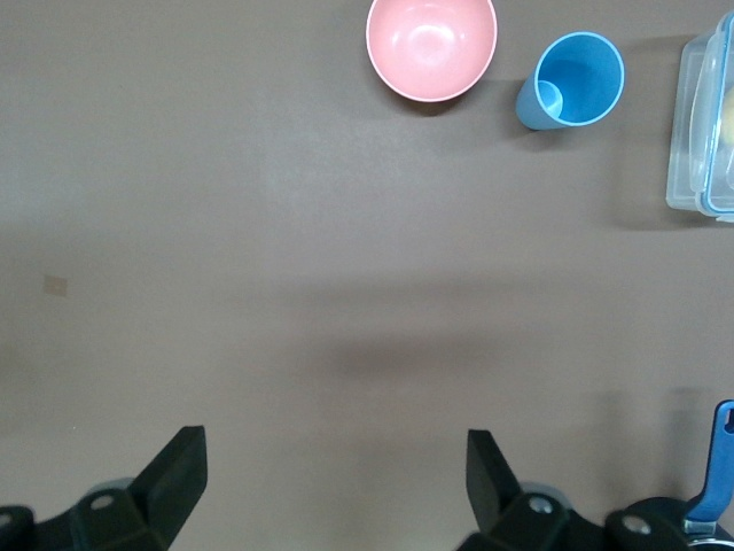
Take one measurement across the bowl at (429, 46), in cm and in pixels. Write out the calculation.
Real span ≈ 13.2 cm
Edges: (368, 51), (493, 51)
Span in pixels = 493 - 368 = 125 px
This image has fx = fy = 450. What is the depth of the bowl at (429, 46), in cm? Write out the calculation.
Depth = focal length * real span / span in pixels = 450 * 13.2 / 125 = 47.5 cm
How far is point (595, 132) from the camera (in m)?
0.52
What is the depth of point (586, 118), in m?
0.45
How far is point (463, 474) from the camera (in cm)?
58.5
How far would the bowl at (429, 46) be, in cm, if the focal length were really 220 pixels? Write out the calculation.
Depth = focal length * real span / span in pixels = 220 * 13.2 / 125 = 23.2 cm
